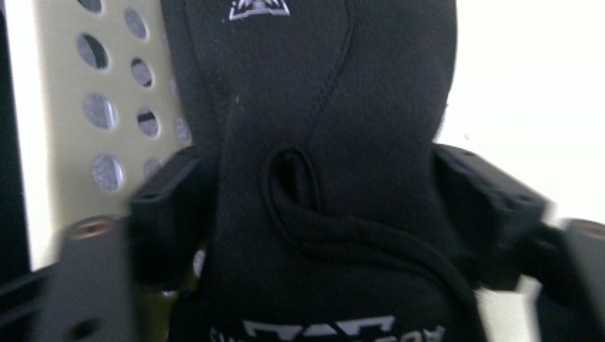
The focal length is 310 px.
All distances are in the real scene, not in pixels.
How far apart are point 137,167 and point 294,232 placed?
0.148ft

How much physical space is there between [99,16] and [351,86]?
0.069 m

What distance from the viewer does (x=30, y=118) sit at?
0.064 metres

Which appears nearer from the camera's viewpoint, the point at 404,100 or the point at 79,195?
the point at 79,195

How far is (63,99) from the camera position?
0.069m

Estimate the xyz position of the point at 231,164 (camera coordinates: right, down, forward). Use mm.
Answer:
(-19, -2, 84)

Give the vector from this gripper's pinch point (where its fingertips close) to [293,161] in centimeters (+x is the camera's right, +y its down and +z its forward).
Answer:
(-0.7, 0.2, -2.5)

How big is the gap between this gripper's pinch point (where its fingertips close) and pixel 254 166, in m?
0.030

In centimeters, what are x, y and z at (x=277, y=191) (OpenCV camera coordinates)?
(-0.7, 0.5, 8.1)

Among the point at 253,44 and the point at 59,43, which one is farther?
the point at 253,44

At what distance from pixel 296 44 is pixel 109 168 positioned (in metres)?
0.060

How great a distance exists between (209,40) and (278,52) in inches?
0.88

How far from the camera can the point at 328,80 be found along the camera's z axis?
0.280 ft

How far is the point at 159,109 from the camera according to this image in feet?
0.316

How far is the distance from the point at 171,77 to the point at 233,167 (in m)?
0.038

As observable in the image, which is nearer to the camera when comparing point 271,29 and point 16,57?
point 16,57

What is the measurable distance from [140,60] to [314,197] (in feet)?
0.218

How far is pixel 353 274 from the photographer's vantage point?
77 millimetres

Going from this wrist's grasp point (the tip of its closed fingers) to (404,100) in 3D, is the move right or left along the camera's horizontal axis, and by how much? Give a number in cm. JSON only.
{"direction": "right", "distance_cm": 2.3}

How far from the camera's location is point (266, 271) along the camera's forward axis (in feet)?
0.253

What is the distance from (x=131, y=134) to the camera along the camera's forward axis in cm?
8.5

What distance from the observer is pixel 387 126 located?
8.5cm

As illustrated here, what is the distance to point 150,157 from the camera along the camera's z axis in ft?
0.275

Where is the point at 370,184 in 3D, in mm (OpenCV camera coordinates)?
(18, 4, 84)

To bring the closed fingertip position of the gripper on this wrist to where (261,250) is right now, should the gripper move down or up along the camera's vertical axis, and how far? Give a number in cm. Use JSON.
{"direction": "down", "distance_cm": 2.5}
